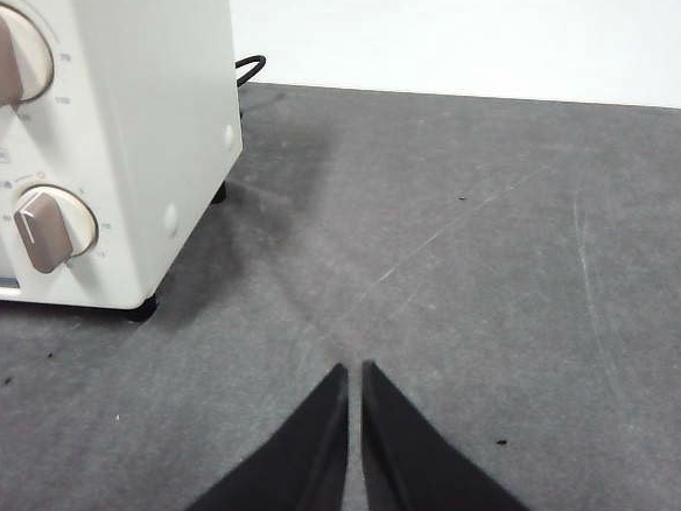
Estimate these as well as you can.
From this vantage point, how far off is point (548,243) in cm?

38.1 centimetres

Find the distance between point (125,102) and the camera. In cm, please.

23.2 centimetres

From the camera, how far is point (209,35) in cm?

32.8 centimetres

Find the distance between point (646,450) and the camera. In cm, please.

23.8 centimetres

Can you tell how far point (481,315) is from the camera in cm?

31.4 centimetres

Report the depth difference of point (420,156) with respect to point (149,16). In cm, please.

25.8 centimetres

